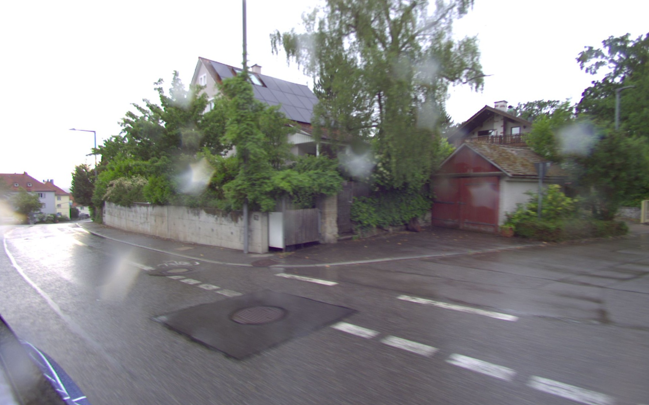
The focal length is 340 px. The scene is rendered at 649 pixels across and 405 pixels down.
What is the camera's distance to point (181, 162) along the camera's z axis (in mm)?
14385

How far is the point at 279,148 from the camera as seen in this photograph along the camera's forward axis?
1394cm

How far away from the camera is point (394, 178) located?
12.6 m

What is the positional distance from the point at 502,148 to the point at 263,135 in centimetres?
1151

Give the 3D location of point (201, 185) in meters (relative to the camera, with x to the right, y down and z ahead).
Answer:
(-4.56, -0.63, 12.50)

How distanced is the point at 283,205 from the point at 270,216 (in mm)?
626

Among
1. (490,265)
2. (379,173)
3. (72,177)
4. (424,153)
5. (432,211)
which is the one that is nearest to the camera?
(424,153)

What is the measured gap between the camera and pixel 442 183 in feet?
50.6

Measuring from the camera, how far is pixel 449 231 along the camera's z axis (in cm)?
1438

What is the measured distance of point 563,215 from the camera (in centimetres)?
1278

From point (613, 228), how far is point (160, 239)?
62.1ft

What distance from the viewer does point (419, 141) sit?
42.1 feet

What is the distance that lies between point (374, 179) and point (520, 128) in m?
34.3

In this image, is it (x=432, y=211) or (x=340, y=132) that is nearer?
(x=340, y=132)

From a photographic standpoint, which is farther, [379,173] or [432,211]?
[432,211]

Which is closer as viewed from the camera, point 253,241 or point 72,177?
point 253,241

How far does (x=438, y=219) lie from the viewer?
15645 millimetres

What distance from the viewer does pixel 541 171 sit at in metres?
14.1

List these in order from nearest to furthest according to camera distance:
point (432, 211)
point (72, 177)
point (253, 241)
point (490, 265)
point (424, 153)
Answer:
point (253, 241), point (424, 153), point (490, 265), point (432, 211), point (72, 177)

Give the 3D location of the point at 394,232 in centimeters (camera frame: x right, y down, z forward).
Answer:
(271, 113, 1317)

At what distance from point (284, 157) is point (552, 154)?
42.0ft

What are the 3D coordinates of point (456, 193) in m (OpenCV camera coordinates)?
(5.76, -0.37, 14.87)

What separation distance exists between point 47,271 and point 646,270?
42.9 ft
